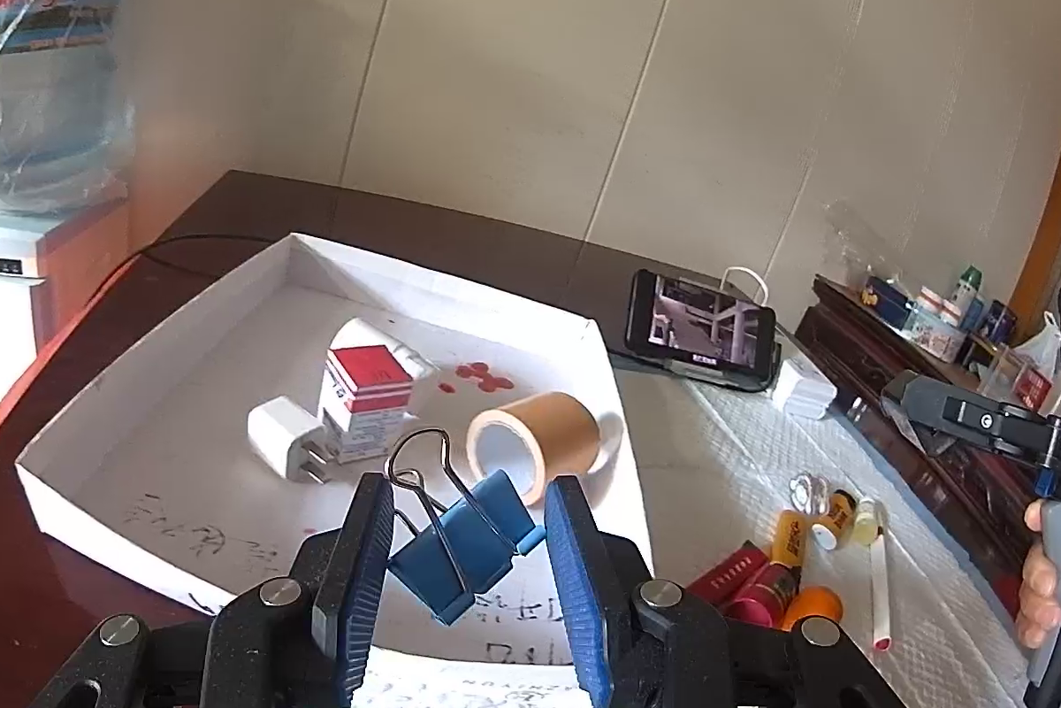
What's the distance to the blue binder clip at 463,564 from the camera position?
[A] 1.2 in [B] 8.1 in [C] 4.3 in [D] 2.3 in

[C]

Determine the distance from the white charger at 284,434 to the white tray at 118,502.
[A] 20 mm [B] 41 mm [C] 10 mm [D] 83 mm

[D]

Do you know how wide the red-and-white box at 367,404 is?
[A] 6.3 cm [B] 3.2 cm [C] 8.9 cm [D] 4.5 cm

[D]

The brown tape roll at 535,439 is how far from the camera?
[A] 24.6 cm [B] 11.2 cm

[A]

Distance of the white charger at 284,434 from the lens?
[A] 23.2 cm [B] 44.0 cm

[A]

